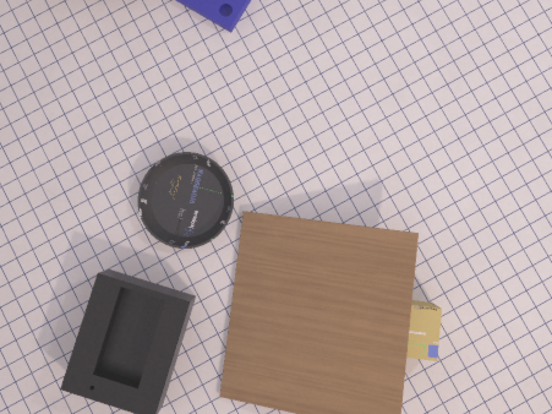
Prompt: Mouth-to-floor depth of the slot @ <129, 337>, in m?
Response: 0.018 m.

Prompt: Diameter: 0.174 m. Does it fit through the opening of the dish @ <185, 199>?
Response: No.

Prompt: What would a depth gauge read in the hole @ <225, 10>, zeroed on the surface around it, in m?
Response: 0.009 m.

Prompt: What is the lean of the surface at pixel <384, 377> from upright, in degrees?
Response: 76 deg.

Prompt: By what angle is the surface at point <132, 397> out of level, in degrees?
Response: 0 deg.

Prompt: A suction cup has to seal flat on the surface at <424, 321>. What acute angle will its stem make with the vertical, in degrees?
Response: 0 deg.

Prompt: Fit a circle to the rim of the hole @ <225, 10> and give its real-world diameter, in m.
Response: 0.013 m.

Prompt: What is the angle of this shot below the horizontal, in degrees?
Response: 89 deg.

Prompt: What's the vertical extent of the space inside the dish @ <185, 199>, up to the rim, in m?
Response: 0.011 m.

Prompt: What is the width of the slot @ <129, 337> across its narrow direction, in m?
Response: 0.043 m.

